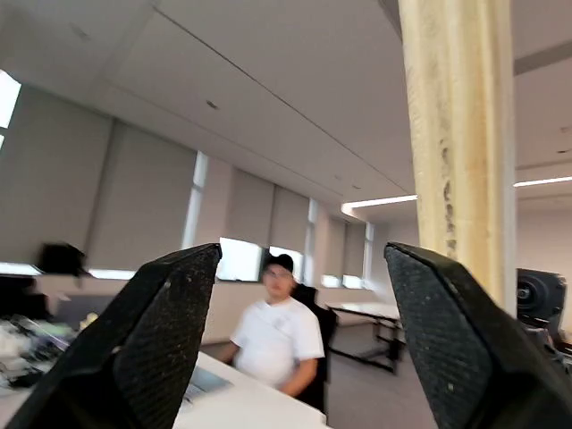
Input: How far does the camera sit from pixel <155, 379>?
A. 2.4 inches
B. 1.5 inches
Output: A
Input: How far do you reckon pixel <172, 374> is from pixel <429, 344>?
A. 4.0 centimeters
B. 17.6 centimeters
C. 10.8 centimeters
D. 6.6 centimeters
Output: D
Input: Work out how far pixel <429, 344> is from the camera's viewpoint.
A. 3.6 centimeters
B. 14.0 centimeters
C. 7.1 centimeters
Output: C
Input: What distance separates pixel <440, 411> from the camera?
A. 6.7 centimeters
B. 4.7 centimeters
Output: A
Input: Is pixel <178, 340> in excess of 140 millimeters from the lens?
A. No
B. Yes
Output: A
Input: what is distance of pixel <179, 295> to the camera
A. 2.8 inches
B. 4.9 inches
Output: A
